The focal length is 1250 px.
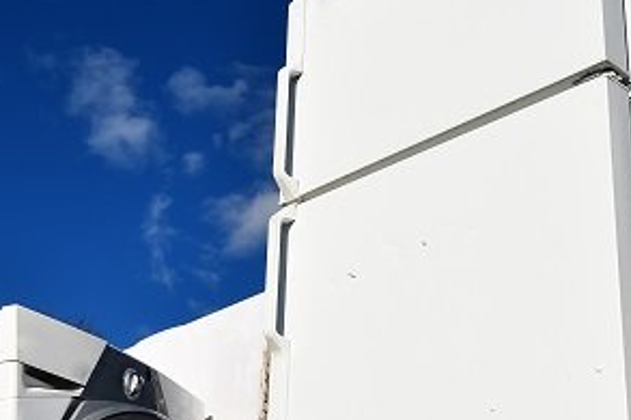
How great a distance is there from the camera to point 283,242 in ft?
9.04

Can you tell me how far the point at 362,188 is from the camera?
2610 mm

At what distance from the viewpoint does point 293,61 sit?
2.96 meters

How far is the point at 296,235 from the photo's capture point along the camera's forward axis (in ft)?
8.93

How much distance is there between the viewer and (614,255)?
211 cm

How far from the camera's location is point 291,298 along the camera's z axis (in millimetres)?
2673

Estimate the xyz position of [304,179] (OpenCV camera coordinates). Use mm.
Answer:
(-26, -65, 2763)

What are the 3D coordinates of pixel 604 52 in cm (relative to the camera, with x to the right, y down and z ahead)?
(50, -27, 227)

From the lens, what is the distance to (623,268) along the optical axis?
2.10 m

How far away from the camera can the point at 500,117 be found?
94.2 inches

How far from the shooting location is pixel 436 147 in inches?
98.1
